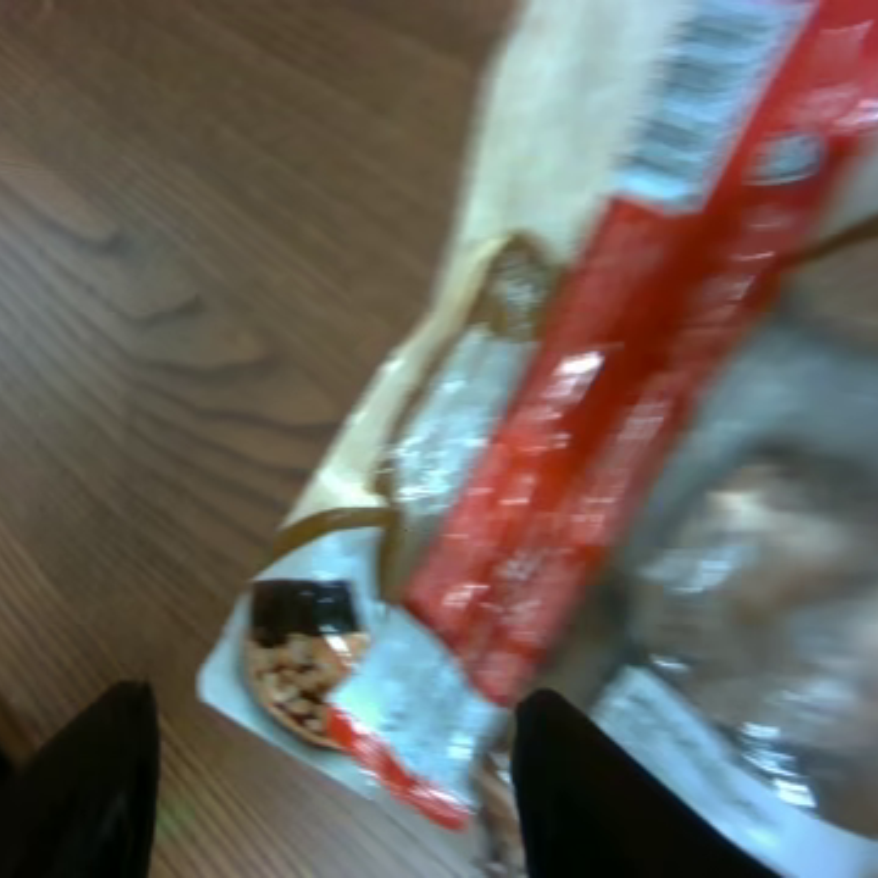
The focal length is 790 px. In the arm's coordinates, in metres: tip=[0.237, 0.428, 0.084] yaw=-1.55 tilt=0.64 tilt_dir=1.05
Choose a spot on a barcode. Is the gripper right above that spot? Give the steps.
Barcode: at (728, 49)
Where the gripper would land: (512, 601)
Offset right in the image ≈ 0.030 m
Offset up in the image ≈ 0.090 m
Image right, in the arm's axes = (cos(yaw), sin(yaw)) = (cos(-1.55), sin(-1.55)) = (0.021, -1.000)
Image up, in the arm's axes = (-sin(yaw), cos(yaw)) = (1.000, 0.021)
Move = offset right × image right + offset up × image up = 0.030 × (0.021, -1.000) + 0.090 × (1.000, 0.021) = (0.091, -0.028) m
Target = tip + move = (0.237, 0.428) + (0.091, -0.028) = (0.328, 0.400) m
Length of the move = √(0.091² + (-0.028)²) = 0.095 m
Lined up (within 0.02 m)? 0.095 ≥ 0.02, so no
